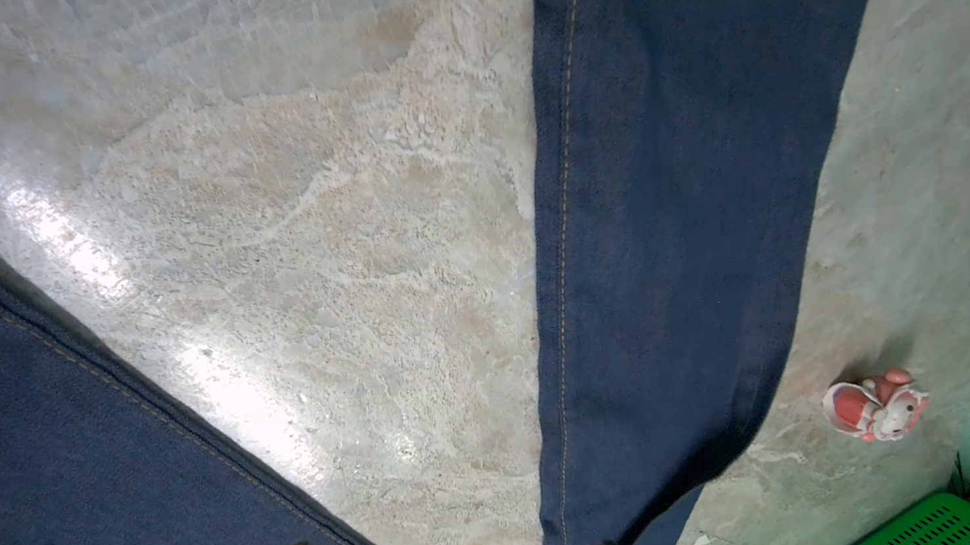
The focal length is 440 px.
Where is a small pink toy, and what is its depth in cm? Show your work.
Position in the image: (871, 410)
Edges: (869, 378), (886, 440)
Apparent span = sqrt((886 - 869)^2 + (440 - 378)^2) = 64 px
Actual span: about 4.8 cm
Depth = focal length * actual span / apparent span = 440 * 4.8 / 64 = 33.0 cm
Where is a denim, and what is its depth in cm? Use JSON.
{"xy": [700, 6], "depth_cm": 18.3}
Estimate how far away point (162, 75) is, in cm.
14.3
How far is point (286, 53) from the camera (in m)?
0.15
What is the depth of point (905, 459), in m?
0.46
